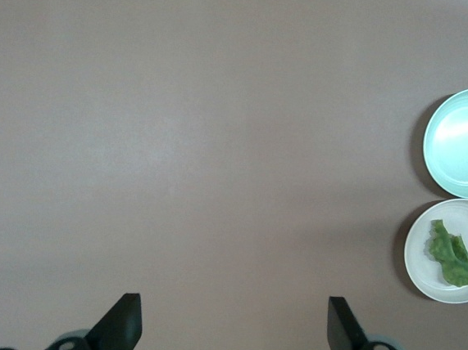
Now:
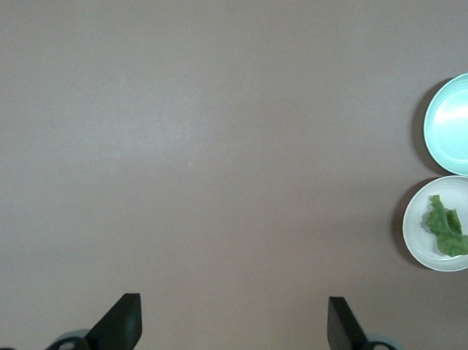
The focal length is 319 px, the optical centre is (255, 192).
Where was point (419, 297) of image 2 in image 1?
[424, 331]
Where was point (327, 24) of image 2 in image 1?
[317, 38]
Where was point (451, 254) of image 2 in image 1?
[458, 284]
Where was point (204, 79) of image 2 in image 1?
[186, 98]
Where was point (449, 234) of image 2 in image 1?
[455, 262]
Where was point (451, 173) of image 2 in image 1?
[454, 196]
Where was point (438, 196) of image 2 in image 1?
[441, 221]
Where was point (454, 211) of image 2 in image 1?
[459, 237]
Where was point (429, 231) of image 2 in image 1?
[433, 258]
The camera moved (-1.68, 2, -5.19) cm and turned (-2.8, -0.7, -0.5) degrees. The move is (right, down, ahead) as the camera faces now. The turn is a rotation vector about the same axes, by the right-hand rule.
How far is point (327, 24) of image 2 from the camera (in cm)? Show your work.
Match in image 1: (317, 38)
Lens distortion: small
Without the rotation = (317, 38) rotated by (2.8, 0.7, 0.5) degrees = (324, 18)
Disparity in y = 18 - 24 = -6 px, too small to triangulate
Estimated depth ~ 60.1 cm
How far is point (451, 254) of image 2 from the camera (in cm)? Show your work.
Match in image 1: (458, 284)
Lens distortion: small
Without the rotation = (458, 284) rotated by (2.8, 0.7, 0.5) degrees = (460, 270)
Disparity in y = 270 - 254 = 16 px
Pixels from centre = 270 - 192 = 78 px
Depth = (focal length * move down - pixels from centre * move ahead) / disparity = (319 * 2 - 78 * (-5.19)) / 16 = (638 - (-404.82)) / 16 = 1042.82 / 16 = 65.2 cm
